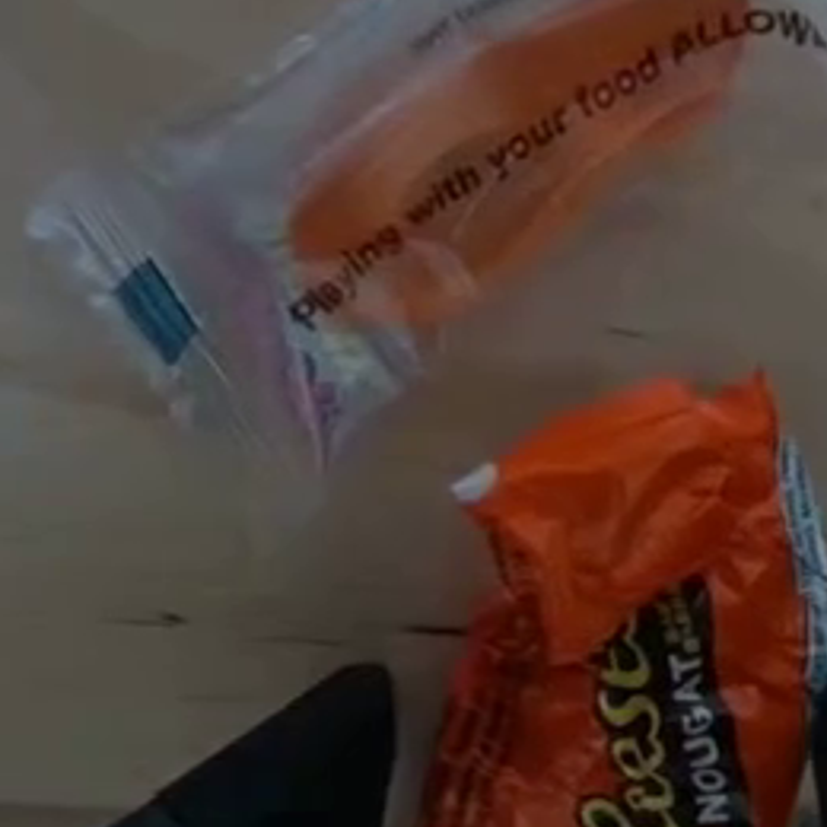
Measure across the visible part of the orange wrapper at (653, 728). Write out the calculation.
Actual span ~ 3.3 cm
Opposite edges: (453, 702), (803, 748)
Span in the image = sqrt((803 - 453)**2 + (748 - 702)**2) = 353 px
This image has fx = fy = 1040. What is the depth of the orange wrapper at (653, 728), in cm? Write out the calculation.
Depth = focal length * actual span / span in the image = 1040 * 3.3 / 353 = 9.7 cm
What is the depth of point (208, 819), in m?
0.07
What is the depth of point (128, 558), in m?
0.10
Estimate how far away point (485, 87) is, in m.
0.09
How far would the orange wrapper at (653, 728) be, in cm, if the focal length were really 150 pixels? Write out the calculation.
Depth = focal length * actual span / span in the image = 150 * 3.3 / 353 = 1.4 cm
